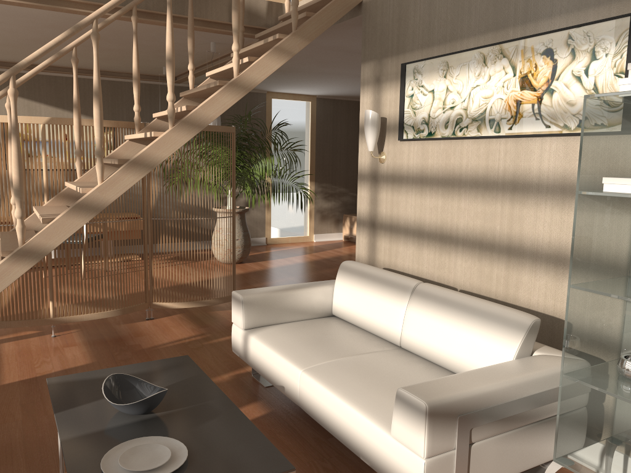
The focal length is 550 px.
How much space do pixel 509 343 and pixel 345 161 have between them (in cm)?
725

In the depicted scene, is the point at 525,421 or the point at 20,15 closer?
the point at 525,421

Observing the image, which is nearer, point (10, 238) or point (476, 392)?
point (476, 392)

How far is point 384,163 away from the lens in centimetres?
375

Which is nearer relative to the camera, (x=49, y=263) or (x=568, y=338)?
(x=568, y=338)

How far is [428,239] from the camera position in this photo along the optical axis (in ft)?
11.2

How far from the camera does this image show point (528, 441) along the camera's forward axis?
83.3 inches

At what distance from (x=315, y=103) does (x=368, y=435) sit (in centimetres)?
740

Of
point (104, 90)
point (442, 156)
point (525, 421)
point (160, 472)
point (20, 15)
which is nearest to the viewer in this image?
point (160, 472)

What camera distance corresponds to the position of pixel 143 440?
81.2 inches

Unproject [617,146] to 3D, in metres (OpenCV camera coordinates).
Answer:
(1.05, -0.31, 1.90)

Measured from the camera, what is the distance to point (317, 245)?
8.82 m

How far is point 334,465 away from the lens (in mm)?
2483

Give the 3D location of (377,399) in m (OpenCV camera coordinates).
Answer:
(0.26, 0.68, 2.27)

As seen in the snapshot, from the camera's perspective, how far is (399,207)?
364cm

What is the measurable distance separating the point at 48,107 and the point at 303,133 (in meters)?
3.73

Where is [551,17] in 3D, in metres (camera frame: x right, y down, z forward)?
(1.12, -1.03, 2.58)

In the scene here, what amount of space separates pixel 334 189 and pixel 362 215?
533 cm

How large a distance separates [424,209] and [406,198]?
7.6 inches

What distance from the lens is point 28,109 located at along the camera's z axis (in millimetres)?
6877

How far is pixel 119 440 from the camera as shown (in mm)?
2087

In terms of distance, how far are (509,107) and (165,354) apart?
274cm

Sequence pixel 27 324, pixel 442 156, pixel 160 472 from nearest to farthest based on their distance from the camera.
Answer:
1. pixel 160 472
2. pixel 442 156
3. pixel 27 324
